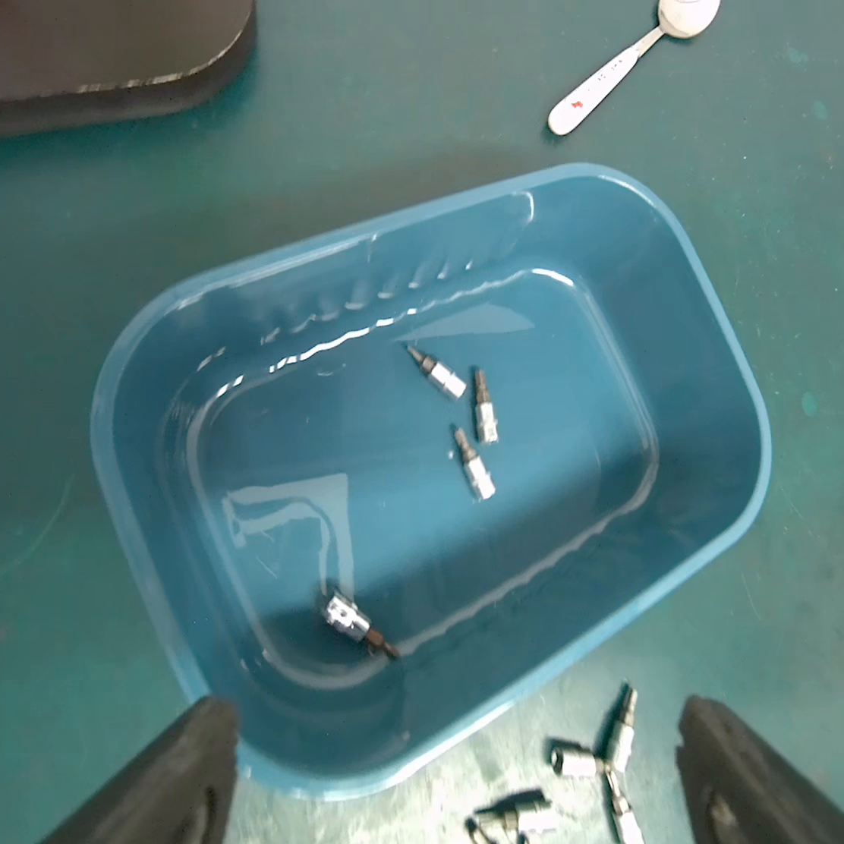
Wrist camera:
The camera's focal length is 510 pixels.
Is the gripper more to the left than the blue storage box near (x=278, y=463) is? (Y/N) N
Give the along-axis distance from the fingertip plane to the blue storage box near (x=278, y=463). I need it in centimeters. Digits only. 13.2
